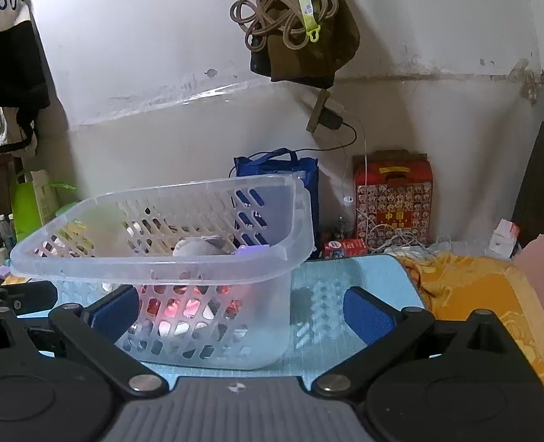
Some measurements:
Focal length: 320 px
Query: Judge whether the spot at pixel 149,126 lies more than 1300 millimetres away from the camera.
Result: no
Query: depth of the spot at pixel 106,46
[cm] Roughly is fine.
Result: ~90 centimetres
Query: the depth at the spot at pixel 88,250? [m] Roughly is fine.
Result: ~0.35 metres
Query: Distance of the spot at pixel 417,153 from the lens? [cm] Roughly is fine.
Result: ~94 centimetres
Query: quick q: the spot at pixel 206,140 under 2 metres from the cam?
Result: yes
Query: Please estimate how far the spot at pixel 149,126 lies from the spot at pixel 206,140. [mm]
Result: ~208 millimetres
